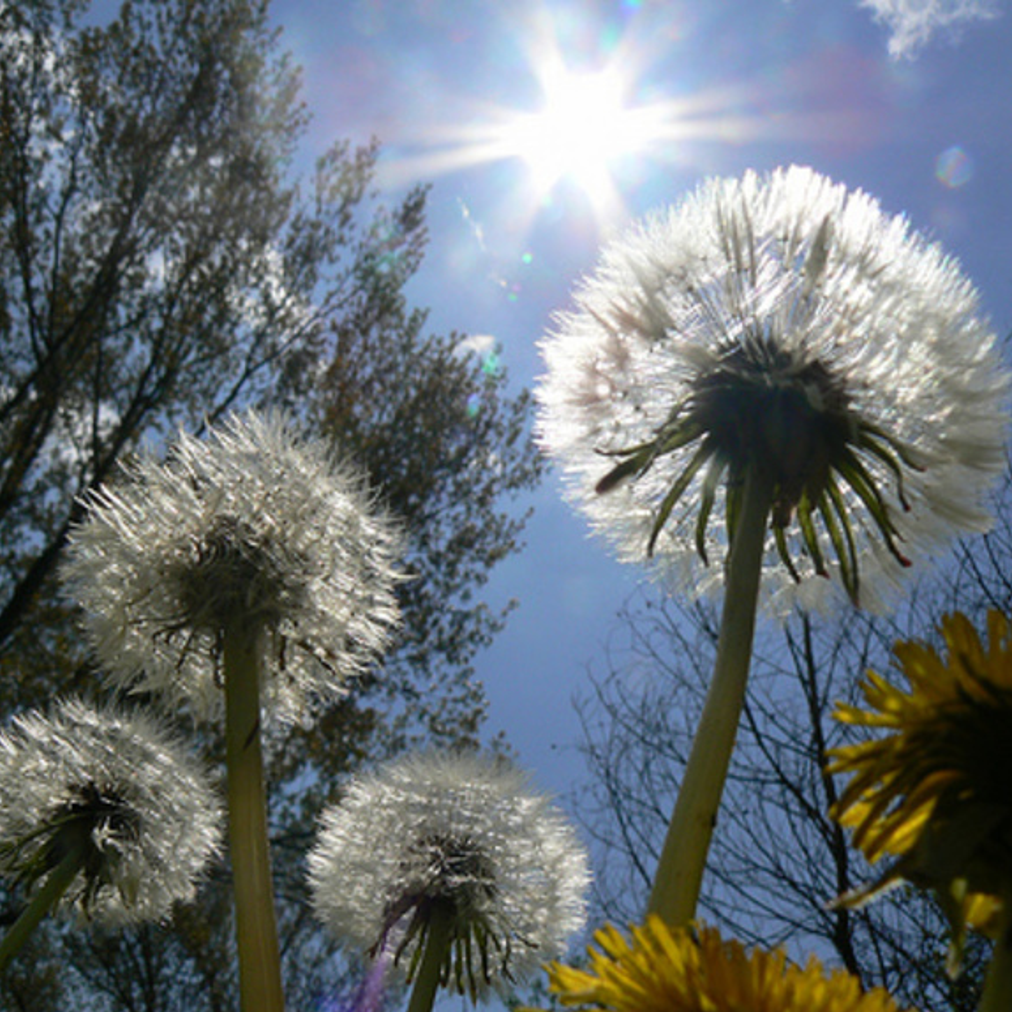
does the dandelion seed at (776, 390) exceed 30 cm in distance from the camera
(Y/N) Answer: N
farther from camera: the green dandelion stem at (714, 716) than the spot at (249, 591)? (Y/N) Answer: N
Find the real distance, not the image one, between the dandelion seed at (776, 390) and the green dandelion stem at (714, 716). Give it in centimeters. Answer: 3.6
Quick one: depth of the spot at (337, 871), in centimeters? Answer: 17.6
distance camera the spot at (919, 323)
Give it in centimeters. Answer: 15.5
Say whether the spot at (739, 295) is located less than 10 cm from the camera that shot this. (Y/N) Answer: N
